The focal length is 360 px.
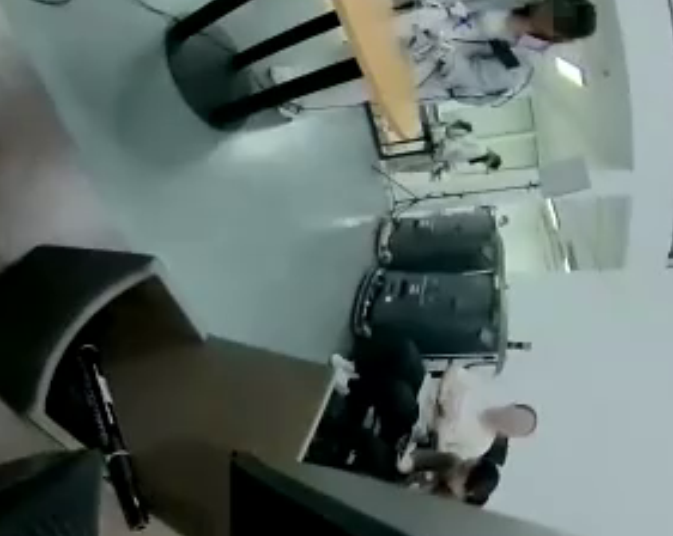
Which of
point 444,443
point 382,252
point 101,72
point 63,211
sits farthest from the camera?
point 382,252

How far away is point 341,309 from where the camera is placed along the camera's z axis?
103.18 inches

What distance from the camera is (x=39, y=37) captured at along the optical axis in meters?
0.594

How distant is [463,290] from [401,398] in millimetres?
969

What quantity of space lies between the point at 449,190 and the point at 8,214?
13.049ft

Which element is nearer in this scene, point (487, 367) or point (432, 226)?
point (487, 367)

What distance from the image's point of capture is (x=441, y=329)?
8.968ft

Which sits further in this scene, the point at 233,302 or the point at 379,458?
the point at 379,458

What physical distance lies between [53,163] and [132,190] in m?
0.895

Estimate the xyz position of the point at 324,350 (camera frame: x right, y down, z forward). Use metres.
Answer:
(-0.062, 0.537, 2.432)

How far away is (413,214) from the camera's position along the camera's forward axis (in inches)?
146.95

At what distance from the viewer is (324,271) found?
7.503 feet

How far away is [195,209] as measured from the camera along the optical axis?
1.199 m

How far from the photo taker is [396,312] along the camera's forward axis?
9.420ft

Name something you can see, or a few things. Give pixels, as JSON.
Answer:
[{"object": "dark pen holder", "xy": [32, 312]}, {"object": "black pen", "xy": [104, 434]}]

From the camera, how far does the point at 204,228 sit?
1254 millimetres

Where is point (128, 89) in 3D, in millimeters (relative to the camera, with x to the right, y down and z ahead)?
(-557, -541, 873)

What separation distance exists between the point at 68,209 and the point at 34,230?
2.6 centimetres
